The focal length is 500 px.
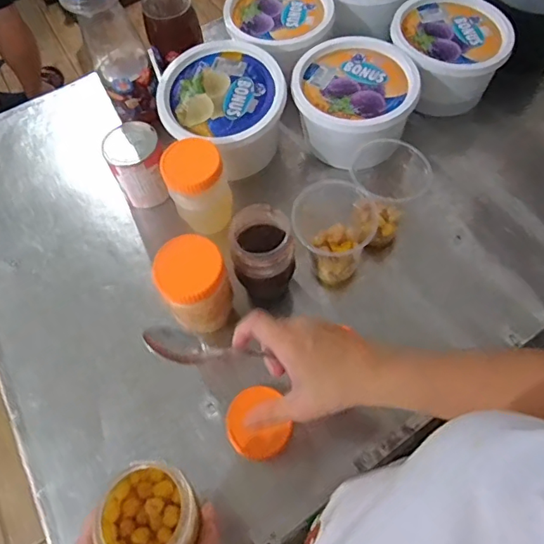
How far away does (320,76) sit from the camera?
2.236 ft

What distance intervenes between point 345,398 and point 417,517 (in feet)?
0.543

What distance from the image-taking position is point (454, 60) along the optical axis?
2.246 ft

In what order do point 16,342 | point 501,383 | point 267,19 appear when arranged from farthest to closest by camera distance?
point 267,19 > point 16,342 > point 501,383

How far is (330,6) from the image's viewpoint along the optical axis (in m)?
0.754

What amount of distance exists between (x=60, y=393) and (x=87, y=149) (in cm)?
37.5

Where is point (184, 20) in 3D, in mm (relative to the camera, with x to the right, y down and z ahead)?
(-131, -374, 695)

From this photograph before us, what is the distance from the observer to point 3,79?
87.21 inches

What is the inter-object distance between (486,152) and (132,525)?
733 millimetres

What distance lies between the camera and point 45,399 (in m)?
0.627

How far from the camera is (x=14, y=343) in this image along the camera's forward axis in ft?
2.139

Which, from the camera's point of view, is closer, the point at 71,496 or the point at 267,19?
the point at 71,496

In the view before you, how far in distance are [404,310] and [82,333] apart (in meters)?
0.401

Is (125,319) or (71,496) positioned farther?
(125,319)

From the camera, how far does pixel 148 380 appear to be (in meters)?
0.624

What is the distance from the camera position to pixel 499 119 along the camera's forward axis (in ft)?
2.615

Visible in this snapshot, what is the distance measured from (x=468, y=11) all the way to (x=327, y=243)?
46.0cm

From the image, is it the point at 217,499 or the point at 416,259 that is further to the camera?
the point at 416,259

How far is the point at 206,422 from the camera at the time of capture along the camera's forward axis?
609 mm

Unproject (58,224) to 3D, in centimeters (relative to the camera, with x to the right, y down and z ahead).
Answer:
(-31.0, -7.3, 73.5)

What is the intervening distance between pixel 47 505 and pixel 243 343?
0.283 metres

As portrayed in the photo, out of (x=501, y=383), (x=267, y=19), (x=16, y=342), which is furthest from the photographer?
(x=267, y=19)

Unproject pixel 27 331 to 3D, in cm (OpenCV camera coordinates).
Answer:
(-30.6, 6.8, 66.0)
